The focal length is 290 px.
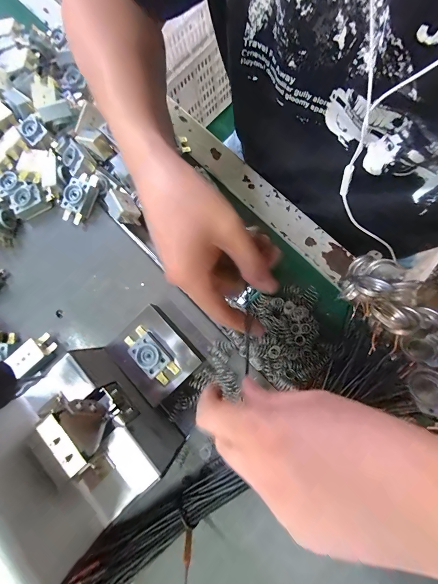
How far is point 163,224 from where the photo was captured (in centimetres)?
19.4

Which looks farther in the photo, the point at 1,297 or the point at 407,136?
the point at 1,297

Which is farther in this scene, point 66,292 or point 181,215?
point 66,292

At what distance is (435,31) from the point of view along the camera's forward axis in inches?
6.17

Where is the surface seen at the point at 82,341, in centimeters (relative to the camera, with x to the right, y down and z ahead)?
(-15.3, 5.6, 32.5)

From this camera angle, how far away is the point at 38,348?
30.9 centimetres

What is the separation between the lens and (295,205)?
352 millimetres

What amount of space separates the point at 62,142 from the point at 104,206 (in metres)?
0.10

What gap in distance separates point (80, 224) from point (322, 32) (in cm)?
29.2

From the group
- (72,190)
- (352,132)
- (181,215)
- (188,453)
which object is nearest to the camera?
(181,215)

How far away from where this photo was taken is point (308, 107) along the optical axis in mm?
253

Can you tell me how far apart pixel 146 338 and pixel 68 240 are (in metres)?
0.16

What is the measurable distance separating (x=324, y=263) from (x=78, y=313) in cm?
29.0

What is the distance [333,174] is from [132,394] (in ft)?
0.94

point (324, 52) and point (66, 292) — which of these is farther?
point (66, 292)

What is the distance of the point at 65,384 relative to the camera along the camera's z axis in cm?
26.8

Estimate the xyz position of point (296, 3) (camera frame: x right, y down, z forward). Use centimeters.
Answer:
(5.2, -19.3, 19.3)

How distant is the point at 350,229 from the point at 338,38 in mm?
166

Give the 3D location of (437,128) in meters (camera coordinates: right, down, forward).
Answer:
(0.142, -0.106, 0.188)

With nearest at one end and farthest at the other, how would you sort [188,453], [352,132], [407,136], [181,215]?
[181,215]
[407,136]
[352,132]
[188,453]

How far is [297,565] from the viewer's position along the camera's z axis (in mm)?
268

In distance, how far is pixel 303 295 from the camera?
0.33m

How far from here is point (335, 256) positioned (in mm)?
337
